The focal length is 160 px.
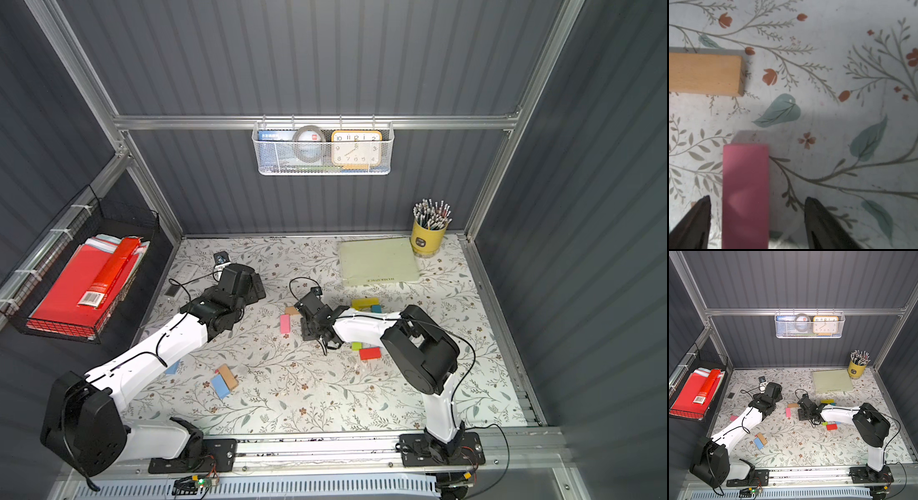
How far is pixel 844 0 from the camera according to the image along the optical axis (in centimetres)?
12.1

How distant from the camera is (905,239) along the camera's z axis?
4.61 inches

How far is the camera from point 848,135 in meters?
0.117

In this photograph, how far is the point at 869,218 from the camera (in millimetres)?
116

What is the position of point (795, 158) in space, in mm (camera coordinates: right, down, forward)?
(0, 21, 114)

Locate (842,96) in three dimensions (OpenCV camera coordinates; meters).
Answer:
(0.032, -0.018, 0.118)

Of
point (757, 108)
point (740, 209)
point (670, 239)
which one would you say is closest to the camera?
point (670, 239)

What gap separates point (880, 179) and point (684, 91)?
144 millimetres

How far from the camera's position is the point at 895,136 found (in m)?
0.120

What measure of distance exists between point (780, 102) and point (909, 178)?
9.2 cm

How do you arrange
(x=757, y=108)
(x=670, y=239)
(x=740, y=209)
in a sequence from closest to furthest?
1. (x=670, y=239)
2. (x=740, y=209)
3. (x=757, y=108)

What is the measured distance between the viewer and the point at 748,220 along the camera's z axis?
0.091 m

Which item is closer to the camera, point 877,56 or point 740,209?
point 740,209

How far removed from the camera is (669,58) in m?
0.095

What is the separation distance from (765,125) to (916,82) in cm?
10.2

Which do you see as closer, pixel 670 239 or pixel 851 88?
pixel 670 239

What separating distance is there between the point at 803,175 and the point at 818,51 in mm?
82

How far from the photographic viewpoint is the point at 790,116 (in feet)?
0.376

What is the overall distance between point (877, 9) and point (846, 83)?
0.052 meters

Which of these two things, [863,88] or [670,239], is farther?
[863,88]

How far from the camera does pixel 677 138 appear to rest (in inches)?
4.19

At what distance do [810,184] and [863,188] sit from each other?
33mm

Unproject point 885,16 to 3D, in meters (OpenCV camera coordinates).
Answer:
(0.061, -0.070, 0.122)
